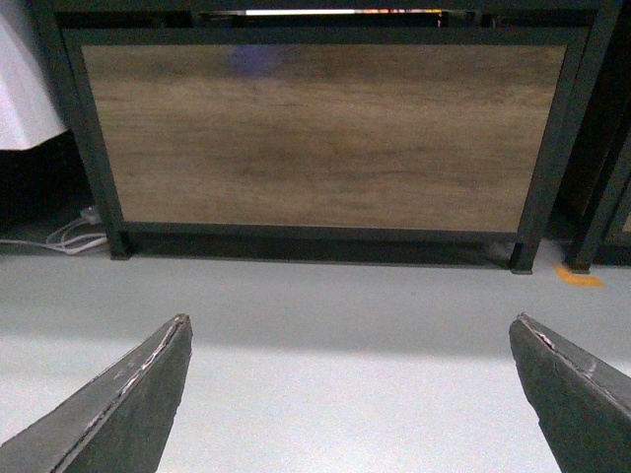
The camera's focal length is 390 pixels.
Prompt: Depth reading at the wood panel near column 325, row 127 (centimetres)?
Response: The wood panel near column 325, row 127 sits about 85.4 cm away.

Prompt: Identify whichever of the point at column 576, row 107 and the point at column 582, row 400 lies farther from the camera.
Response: My answer is the point at column 576, row 107.

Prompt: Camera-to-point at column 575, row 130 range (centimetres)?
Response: Around 83.0 cm.

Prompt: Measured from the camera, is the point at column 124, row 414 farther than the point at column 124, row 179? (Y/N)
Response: N

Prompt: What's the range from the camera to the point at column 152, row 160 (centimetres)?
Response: It's roughly 92.2 cm from the lens.

